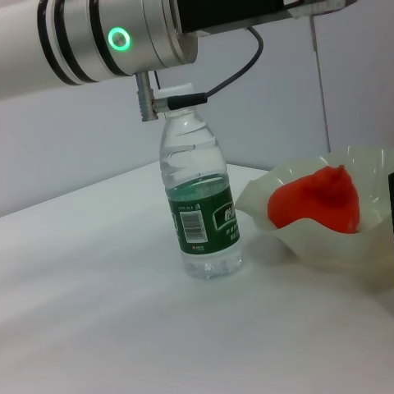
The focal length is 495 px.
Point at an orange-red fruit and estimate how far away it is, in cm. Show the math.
Pixel: (318, 200)
Opposite edges: (269, 199), (358, 199)
Span in pixels = 358 − 269 = 89 px
Actual span ≈ 8.2 cm
Distance = focal length × actual span ÷ span in pixels = 495 × 8.2 ÷ 89 = 45.6 cm
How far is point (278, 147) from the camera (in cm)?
71.1
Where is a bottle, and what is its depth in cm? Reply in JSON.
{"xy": [200, 201], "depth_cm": 43.4}
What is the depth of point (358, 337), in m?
0.344
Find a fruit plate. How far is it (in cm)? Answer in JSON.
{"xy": [389, 163], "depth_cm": 53.6}
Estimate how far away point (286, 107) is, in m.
0.666
